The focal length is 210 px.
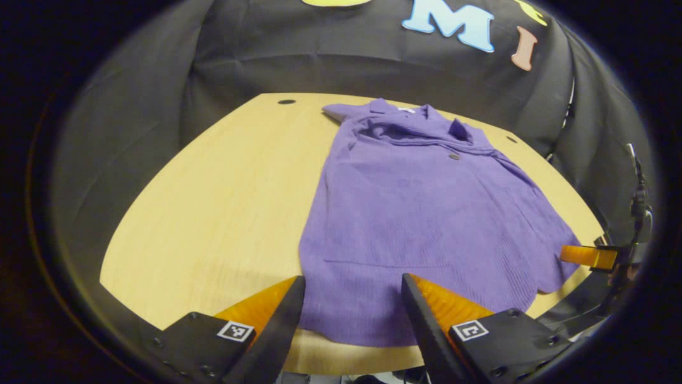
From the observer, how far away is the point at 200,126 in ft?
2.457

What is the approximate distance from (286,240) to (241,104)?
78.9 cm

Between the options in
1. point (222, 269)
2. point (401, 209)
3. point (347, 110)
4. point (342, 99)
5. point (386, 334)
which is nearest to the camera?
point (386, 334)

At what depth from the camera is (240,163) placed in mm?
289

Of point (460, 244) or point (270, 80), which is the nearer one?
point (460, 244)

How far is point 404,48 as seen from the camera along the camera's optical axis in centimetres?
50.5

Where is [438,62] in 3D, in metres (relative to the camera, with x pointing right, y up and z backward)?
(0.345, 0.548, -0.534)

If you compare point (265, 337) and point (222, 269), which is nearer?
point (265, 337)

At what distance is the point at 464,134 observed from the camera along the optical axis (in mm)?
396

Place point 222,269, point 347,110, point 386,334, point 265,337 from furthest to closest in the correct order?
1. point 347,110
2. point 222,269
3. point 386,334
4. point 265,337

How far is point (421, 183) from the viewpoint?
0.893 ft

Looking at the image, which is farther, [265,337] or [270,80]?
[270,80]

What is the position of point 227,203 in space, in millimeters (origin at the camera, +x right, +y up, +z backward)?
(-140, -15, -220)

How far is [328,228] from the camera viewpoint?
0.198 metres

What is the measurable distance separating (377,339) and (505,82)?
3.405ft

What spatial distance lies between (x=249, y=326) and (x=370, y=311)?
9.9 centimetres

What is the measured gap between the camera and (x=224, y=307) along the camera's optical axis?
0.400ft

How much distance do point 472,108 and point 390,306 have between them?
0.893 m

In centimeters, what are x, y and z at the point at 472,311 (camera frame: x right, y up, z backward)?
(7.0, -7.4, -7.3)

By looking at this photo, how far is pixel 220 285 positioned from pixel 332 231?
0.126m

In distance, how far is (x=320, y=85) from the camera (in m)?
0.644

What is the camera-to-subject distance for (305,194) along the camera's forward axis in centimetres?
24.3

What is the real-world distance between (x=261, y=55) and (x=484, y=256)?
2.907 ft
